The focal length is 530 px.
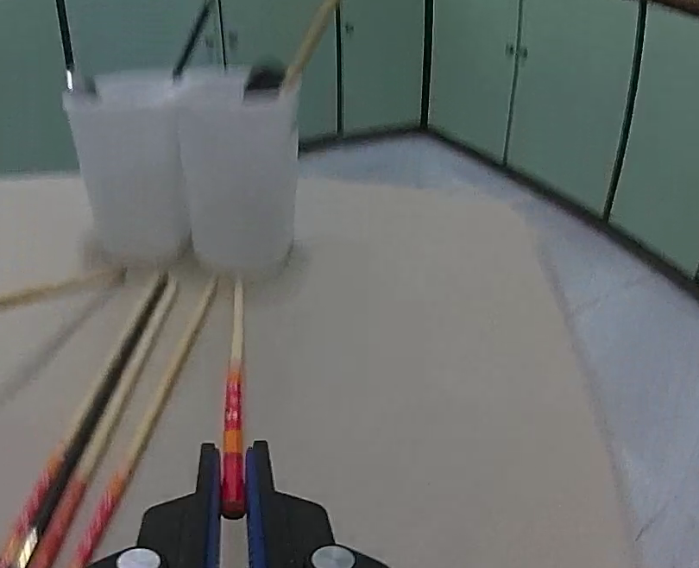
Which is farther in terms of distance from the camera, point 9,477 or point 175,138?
point 175,138

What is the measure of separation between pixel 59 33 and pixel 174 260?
4.477 ft

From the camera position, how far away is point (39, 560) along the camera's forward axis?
0.535 feet

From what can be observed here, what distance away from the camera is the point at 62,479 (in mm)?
199

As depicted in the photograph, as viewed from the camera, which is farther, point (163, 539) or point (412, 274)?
point (412, 274)

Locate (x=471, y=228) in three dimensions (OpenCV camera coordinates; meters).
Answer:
(0.102, -0.046, 0.430)

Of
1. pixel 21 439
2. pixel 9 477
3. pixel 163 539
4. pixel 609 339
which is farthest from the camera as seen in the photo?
pixel 609 339

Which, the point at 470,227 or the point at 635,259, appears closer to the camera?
the point at 470,227

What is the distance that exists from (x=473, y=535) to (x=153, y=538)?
0.545ft

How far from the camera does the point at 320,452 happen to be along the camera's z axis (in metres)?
0.233

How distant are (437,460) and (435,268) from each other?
0.168 metres

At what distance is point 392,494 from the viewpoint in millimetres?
217

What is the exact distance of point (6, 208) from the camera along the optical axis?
16.89 inches

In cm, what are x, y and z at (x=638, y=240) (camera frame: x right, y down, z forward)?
(90.2, -14.5, 146.2)

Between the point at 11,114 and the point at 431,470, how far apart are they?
5.287ft

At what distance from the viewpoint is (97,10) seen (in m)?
1.301

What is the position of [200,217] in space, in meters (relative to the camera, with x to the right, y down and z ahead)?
(-0.095, -0.043, 0.331)

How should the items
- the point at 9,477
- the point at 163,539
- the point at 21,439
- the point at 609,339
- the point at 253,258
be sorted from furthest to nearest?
the point at 609,339, the point at 253,258, the point at 21,439, the point at 9,477, the point at 163,539

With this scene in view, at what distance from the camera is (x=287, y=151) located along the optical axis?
316 millimetres

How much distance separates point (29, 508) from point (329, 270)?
24.1cm

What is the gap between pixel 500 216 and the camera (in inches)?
17.90

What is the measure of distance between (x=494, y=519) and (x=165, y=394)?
171mm

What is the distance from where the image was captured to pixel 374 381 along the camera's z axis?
0.905ft
